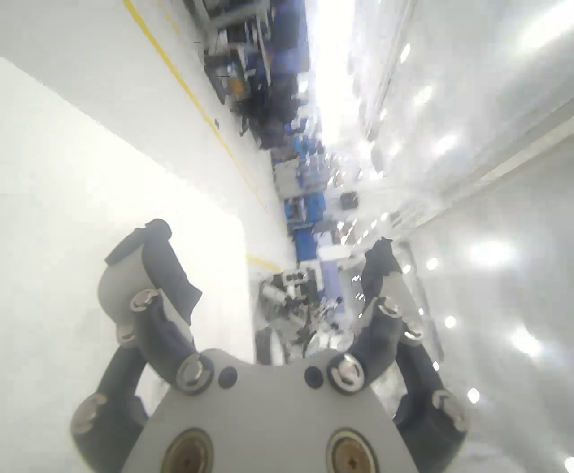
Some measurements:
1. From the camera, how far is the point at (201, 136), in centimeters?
Approximately 189.8cm
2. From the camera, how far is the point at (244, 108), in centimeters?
Approximately 301.6cm
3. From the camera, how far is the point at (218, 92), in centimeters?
Approximately 239.4cm
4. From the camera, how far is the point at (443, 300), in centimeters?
Approximately 453.1cm
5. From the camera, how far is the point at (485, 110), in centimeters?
Approximately 349.6cm
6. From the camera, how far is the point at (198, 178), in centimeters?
Approximately 174.3cm
